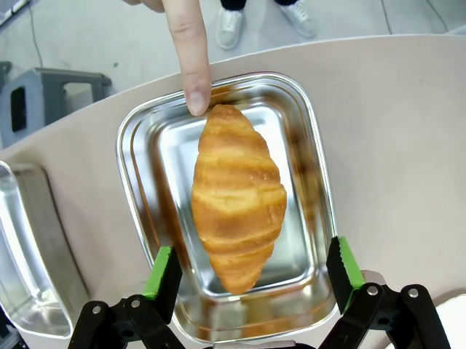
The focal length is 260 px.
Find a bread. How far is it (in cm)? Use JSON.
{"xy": [238, 197], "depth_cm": 17.1}
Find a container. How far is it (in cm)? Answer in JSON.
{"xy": [135, 182], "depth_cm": 17.4}
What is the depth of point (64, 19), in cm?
106.8
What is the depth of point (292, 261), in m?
0.225
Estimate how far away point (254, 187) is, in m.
0.172
